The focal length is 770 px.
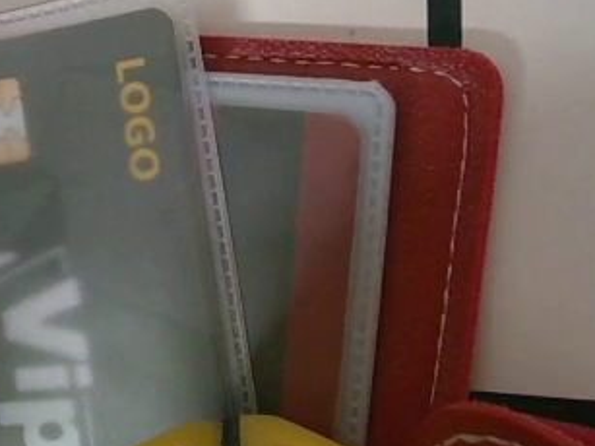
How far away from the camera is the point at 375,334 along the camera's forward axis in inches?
3.70

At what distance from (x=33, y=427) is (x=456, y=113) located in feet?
0.222

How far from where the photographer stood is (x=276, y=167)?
93mm

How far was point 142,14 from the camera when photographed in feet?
0.305

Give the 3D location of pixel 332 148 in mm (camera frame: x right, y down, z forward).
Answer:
(4, -9, 92)

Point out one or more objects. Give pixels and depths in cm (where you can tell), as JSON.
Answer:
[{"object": "grey VIP credit card", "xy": [33, 272], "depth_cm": 9.8}, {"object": "clear sleeve", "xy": [342, 233]}]

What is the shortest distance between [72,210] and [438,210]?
0.045m

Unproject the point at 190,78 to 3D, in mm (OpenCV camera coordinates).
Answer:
(-13, -18, 93)

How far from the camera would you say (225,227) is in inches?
3.68

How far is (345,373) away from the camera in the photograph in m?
0.095

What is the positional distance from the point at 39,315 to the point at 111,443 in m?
0.019

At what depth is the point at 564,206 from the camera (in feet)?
0.297

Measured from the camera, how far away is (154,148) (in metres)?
0.092

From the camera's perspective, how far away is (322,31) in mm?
95

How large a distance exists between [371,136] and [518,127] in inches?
0.66
